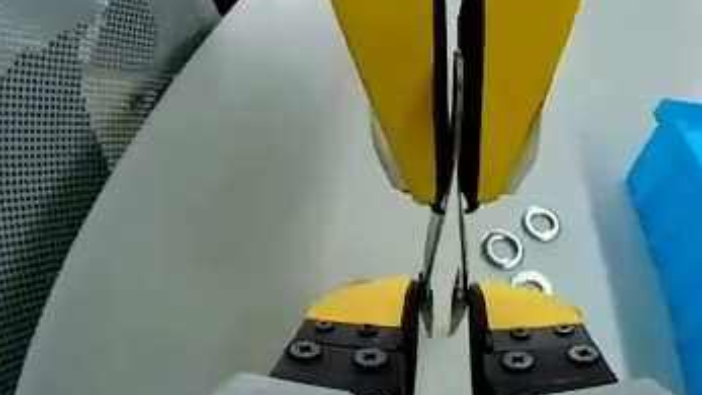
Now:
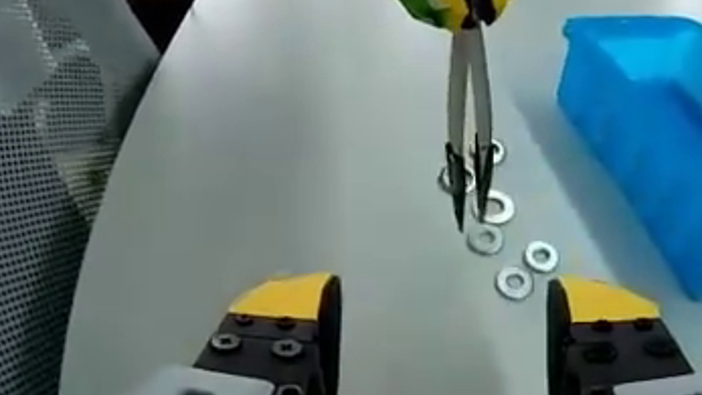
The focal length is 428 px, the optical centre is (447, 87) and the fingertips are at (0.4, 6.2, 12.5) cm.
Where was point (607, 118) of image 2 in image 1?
[674, 217]
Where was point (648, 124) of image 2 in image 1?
out of view
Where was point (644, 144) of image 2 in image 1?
out of view
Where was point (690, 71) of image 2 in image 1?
out of view
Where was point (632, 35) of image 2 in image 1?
out of view
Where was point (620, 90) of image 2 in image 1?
[693, 184]
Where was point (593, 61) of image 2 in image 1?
[677, 153]
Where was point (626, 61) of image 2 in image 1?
out of view
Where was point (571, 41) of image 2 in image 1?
[659, 124]
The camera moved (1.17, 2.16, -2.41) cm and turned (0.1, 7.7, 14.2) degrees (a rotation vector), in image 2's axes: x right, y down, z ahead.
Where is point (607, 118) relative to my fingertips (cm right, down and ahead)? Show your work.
In image 1: (674, 217)
Lens distortion: too large to triangulate
Estimated depth ≈ 20.8 cm
Right of the camera ≈ 8.2 cm
Down from the camera ≈ 1.6 cm
Offset = (right, down, depth) - fingertips = (8.2, 1.6, 20.8) - (0.4, 6.2, 12.5) = (7.8, -4.6, 8.3) cm
Between the fingers? no
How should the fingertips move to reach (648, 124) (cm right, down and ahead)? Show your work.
In image 1: out of view, so can't triangulate
Estimated depth ≈ 17.8 cm
Right of the camera ≈ 9.1 cm
Down from the camera ≈ 1.7 cm
Offset = (right, down, depth) - fingertips = (9.1, 1.7, 17.8) - (0.4, 6.2, 12.5) = (8.7, -4.5, 5.3) cm
Between the fingers? no
